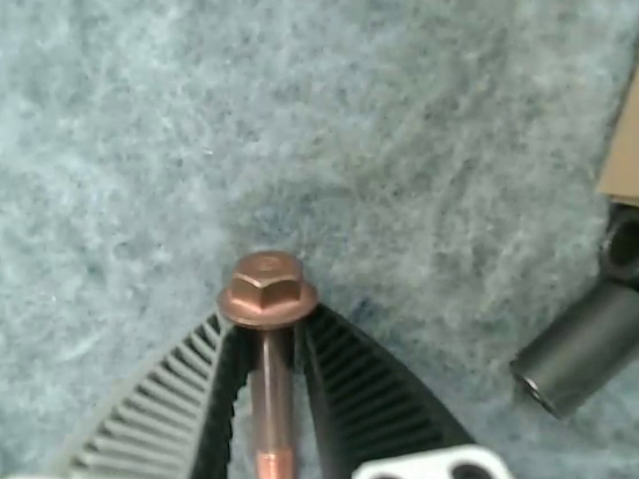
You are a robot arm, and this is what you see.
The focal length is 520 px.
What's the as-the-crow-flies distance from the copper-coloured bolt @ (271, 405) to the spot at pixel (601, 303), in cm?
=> 7.7
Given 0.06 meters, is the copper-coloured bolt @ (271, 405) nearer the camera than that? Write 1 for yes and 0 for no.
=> 0
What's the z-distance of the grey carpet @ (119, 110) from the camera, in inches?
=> 4.4
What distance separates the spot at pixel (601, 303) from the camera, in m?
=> 0.118
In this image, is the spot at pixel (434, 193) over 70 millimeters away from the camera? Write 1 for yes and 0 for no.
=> 1
